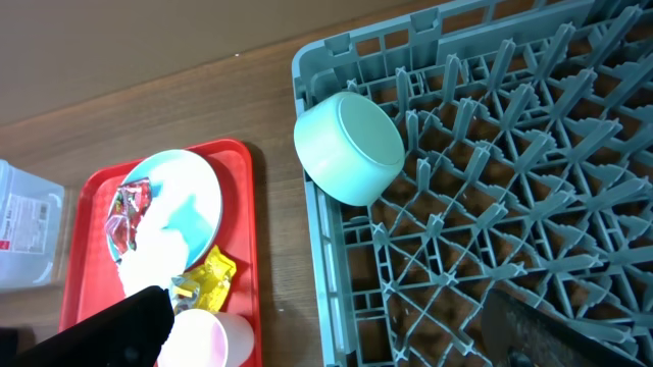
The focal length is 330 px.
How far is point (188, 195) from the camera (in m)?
0.47
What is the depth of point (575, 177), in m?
0.34
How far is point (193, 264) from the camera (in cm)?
42.9
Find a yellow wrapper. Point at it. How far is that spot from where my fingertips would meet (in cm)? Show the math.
Where the fingertips would meet: pixel (322, 304), depth: about 9.5 cm
Yellow wrapper: pixel (211, 274), depth: about 41.2 cm
Ahead = object depth - fingertip depth = 41.2 - 9.5 = 31.7 cm
Right of the fingertips: about -13.9 cm
Down from the fingertips: about 8.0 cm
Distance = sqrt(ahead^2 + right^2 + down^2) = sqrt(31.7^2 + (-13.9)^2 + 8.0^2) = 35.5 cm
